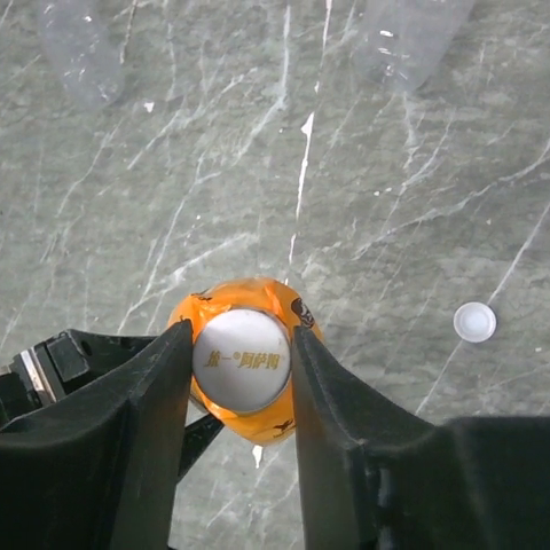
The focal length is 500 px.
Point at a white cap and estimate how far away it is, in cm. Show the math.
Pixel: (242, 350)
Opposite edges: (241, 309), (241, 411)
Size in pixels = 411 - 309 = 102 px
True size ≈ 3.0 cm
Distance = focal length * true size / size in pixels = 500 * 3.0 / 102 = 14.7 cm
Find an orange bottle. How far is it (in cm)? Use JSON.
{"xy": [245, 314], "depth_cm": 15.1}
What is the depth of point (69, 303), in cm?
54.4
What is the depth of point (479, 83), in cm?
41.4
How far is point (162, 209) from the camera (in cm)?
51.1
